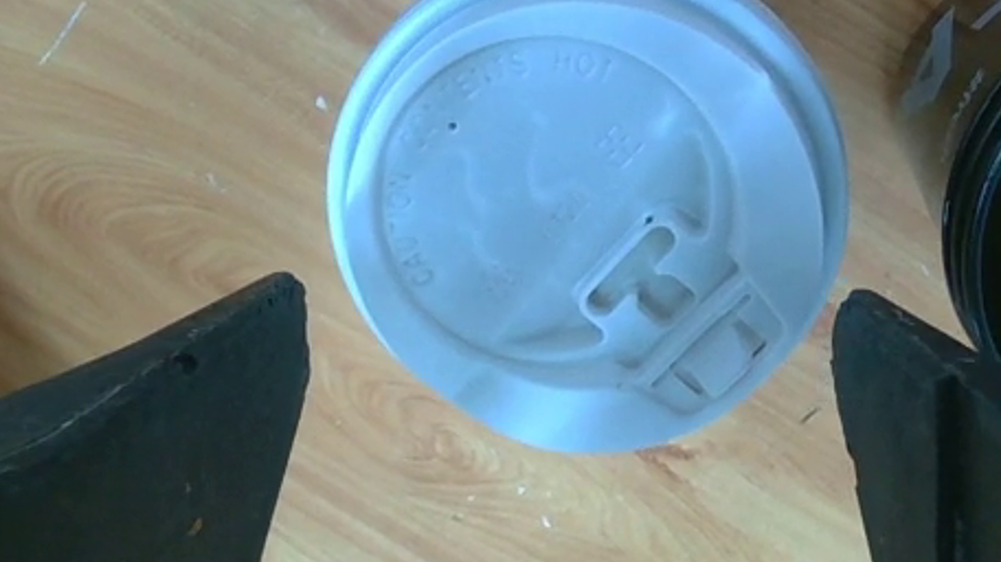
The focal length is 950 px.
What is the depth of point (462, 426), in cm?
28.7
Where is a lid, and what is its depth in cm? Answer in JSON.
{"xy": [563, 167], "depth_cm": 15.2}
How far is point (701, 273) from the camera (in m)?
0.157
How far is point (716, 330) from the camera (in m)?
0.160
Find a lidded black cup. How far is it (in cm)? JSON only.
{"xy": [585, 222], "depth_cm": 15.5}
